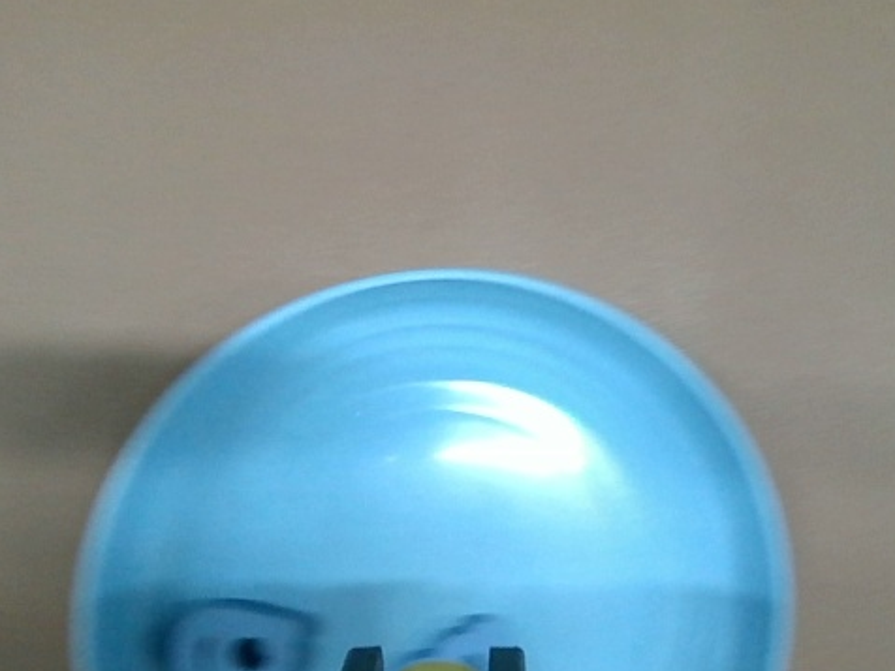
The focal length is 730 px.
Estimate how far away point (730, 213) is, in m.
0.231
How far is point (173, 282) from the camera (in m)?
0.207
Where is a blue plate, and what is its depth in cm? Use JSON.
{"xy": [435, 463], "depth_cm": 21.6}
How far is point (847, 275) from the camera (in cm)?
23.7
